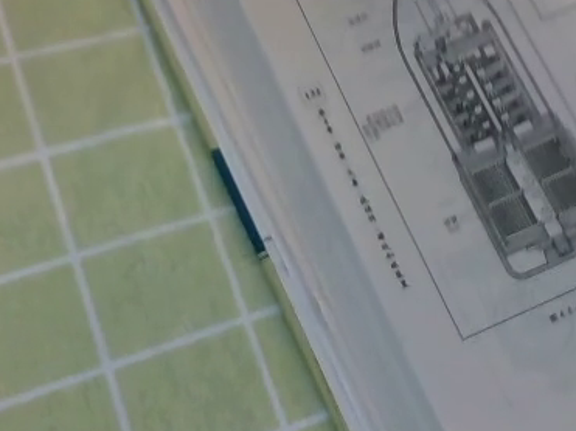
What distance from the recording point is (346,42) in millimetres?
373

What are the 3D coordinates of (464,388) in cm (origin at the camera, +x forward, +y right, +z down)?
(33.0, 6.2, 6.1)

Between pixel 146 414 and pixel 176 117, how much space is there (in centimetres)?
11.4

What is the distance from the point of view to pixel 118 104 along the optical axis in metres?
0.36

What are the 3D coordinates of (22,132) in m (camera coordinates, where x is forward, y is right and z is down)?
(0.354, -0.098, -0.031)

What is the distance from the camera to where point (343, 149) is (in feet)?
1.18

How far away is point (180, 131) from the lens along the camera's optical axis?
36.3 cm

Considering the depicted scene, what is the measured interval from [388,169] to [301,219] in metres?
0.04

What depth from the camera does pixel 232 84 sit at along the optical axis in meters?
0.37

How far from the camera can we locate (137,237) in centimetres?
34.4

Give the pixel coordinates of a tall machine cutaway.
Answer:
(486, 135)

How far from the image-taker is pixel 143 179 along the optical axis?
1.159 ft

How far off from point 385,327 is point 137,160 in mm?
112

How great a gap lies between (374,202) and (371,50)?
64mm

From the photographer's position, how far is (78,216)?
0.34m
